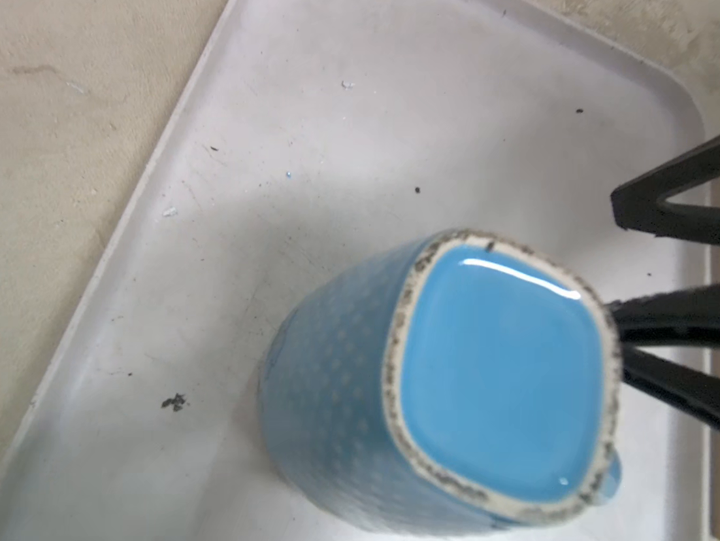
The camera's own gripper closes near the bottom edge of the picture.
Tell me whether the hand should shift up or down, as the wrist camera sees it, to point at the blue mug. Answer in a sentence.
Head up to aim at the blue mug.
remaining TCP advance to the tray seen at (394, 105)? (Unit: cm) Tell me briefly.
Approximately 18 centimeters.
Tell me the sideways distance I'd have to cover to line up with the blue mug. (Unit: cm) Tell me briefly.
Around 2 centimeters to the right.
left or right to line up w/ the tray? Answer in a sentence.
For the tray, it's right.
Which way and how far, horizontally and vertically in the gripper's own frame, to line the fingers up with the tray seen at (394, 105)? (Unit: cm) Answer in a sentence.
It's 4 centimeters to the right and 6 centimeters up.
